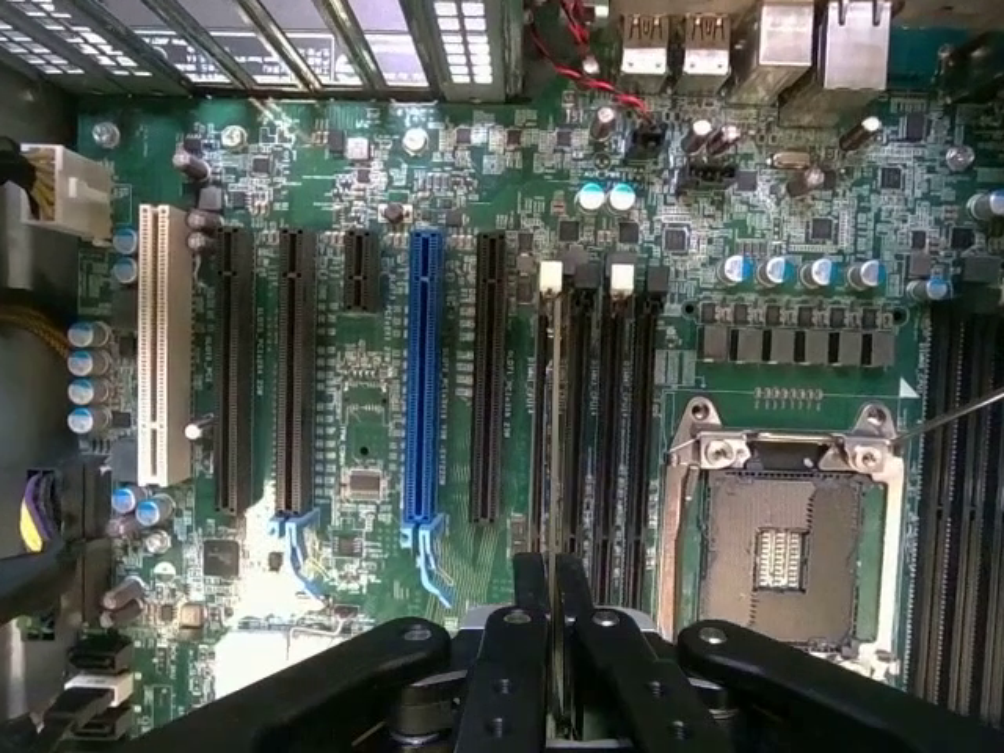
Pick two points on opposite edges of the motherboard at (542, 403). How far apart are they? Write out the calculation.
Physical span: about 26.4 cm
Edges: (109, 414), (923, 394)
Span in pixels = sqrt((923 - 109)^2 + (414 - 394)^2) = 814 px
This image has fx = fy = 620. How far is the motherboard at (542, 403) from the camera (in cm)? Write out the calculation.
Distance from the camera = focal length * physical span / span in pixels = 620 * 26.4 / 814 = 20.1 cm
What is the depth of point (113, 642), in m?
0.204
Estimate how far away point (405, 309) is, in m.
0.200
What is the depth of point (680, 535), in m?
0.199
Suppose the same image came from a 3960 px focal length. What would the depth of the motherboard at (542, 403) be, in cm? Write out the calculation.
Distance from the camera = focal length * physical span / span in pixels = 3960 * 26.4 / 814 = 128.4 cm
